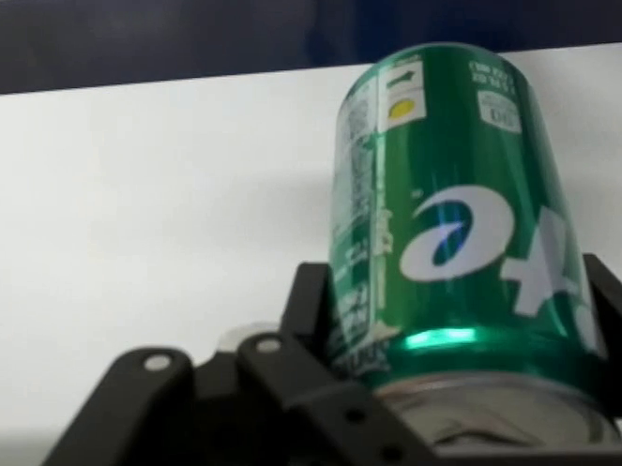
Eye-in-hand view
- Work out which of the surface at <526, 371> and the surface at <206, 97> is closer to the camera.
- the surface at <526, 371>
- What's the distance to the surface at <239, 150> from the camera position?
- 0.242 m
- distance camera the surface at <23, 226>
- 0.275 m
- distance from camera to the surface at <278, 301>?
- 0.299 m
- Distance of the surface at <526, 371> relative to the surface at <23, 226>?
- 0.218 m
